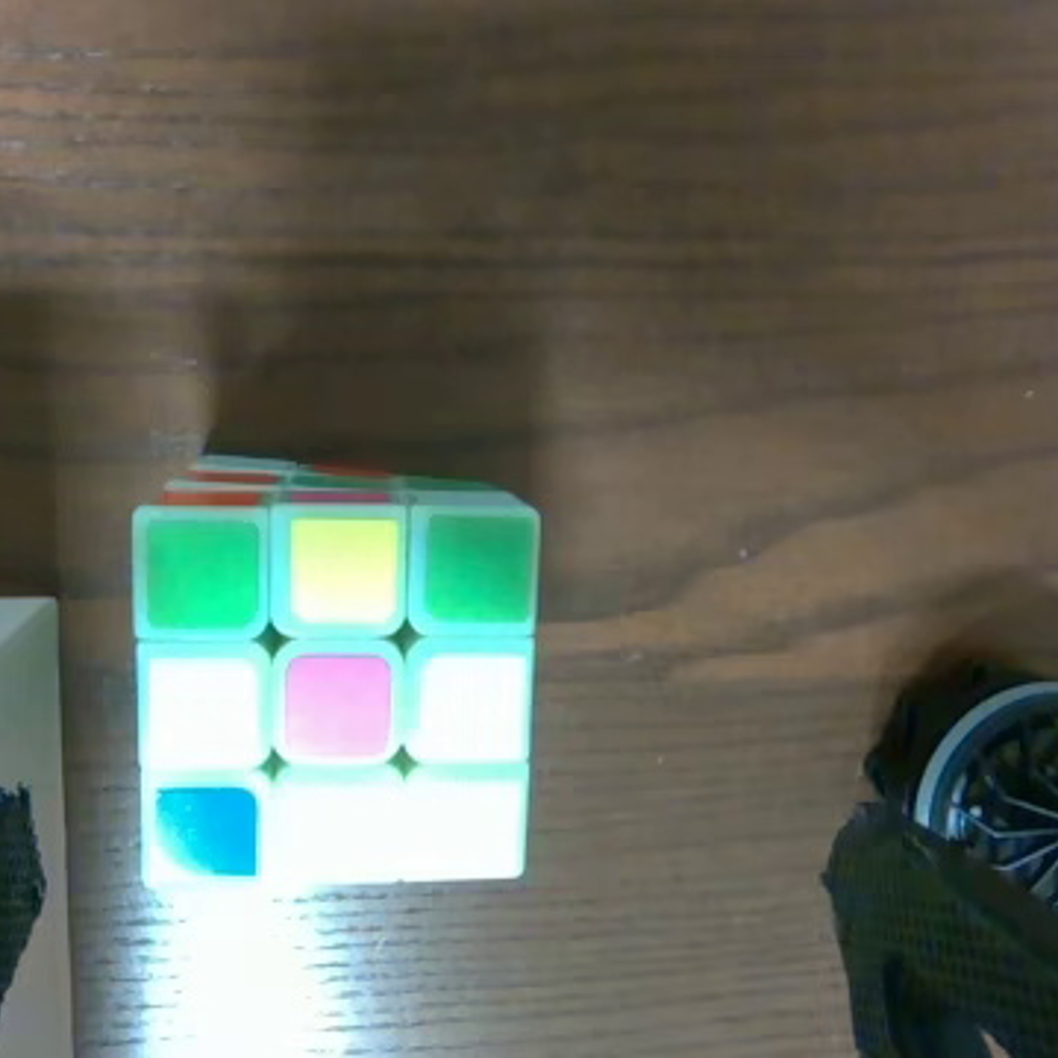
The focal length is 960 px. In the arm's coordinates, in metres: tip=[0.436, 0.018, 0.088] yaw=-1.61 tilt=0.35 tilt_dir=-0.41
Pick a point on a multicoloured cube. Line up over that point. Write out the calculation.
Multicoloured cube: pixel (330, 577)
Where the gripper would land: (386, 743)
Error right in the image ~ -0.008 m
Error up in the image ~ 0.025 m
Image right, in the arm's axes = (cos(yaw), sin(yaw)) = (cos(-1.61), sin(-1.61)) = (-0.039, -0.999)
Image up, in the arm's axes = (-sin(yaw), cos(yaw)) = (0.999, -0.039)
Move = error right * image right + error up * image up = -0.008 * (-0.039, -0.999) + 0.025 * (0.999, -0.039) = (0.025, 0.007) m
Goal = tip + move = (0.436, 0.018) + (0.025, 0.007) = (0.461, 0.025) m
Distance to move = sqrt(0.025**2 + 0.007**2) = 0.026 m
Already lined up (within 0.02 m)? 0.026 >= 0.02, so no
